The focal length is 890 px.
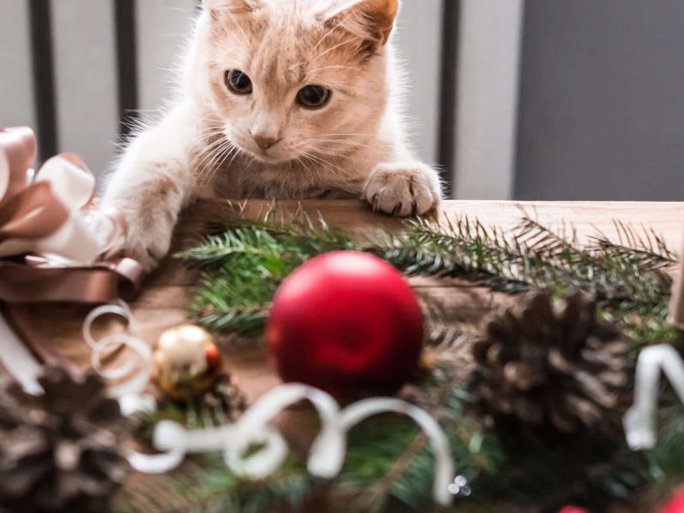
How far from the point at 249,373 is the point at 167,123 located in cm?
58

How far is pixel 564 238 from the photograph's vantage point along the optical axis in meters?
0.72

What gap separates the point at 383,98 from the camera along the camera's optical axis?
1.08m

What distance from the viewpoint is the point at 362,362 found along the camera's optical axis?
0.48 meters

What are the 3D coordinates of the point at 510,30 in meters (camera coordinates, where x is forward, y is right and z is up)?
(1.51, 0.28, 0.38)

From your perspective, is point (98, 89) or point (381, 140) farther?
point (98, 89)

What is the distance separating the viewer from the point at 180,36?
143 cm

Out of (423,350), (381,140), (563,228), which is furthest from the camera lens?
(381,140)

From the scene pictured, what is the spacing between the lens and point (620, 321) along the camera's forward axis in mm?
580

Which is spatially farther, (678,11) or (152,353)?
(678,11)

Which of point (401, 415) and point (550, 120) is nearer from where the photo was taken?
point (401, 415)

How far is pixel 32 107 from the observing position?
149 centimetres

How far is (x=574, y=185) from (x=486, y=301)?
111 cm

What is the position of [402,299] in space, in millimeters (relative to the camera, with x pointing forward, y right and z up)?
(497, 33, -24)

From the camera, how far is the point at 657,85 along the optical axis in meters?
1.60

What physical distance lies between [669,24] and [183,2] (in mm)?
832

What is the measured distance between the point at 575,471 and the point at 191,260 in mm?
379

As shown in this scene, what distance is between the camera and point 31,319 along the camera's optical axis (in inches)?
23.4

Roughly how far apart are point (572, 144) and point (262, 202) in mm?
971

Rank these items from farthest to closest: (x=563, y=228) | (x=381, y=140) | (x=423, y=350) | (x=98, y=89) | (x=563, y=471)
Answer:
(x=98, y=89), (x=381, y=140), (x=563, y=228), (x=423, y=350), (x=563, y=471)

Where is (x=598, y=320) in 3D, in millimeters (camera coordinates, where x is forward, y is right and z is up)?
(530, 150, -37)

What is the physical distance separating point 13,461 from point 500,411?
0.77ft

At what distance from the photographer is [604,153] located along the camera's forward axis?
1.66 m
